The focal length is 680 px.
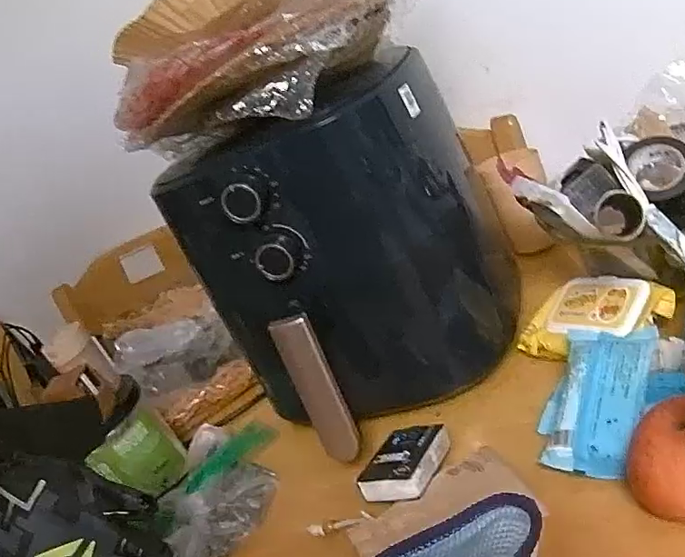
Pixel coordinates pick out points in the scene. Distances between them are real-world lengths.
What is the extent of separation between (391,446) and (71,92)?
737mm

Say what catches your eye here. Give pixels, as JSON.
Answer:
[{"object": "black work glove", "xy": [33, 532]}]

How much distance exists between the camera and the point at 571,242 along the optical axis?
56.5cm

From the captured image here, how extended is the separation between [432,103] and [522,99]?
0.876 ft

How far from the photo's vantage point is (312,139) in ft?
1.571

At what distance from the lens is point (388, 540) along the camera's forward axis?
0.444 m

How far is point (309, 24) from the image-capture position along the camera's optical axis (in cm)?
43.1

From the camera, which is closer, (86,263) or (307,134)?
(307,134)

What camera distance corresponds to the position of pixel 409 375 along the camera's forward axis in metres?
0.557

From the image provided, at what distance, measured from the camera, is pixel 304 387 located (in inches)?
20.20

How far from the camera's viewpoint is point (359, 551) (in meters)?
0.449

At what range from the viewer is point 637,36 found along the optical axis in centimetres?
69.7

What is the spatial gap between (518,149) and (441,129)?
0.242 meters

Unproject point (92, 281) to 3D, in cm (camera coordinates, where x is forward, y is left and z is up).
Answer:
(105.9, 40.3, 0.8)

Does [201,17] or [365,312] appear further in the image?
[365,312]

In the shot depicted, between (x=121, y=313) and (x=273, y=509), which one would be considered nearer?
(x=273, y=509)

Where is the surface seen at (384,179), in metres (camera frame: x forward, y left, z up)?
(0.499, -0.030, 0.073)

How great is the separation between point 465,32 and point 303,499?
546mm
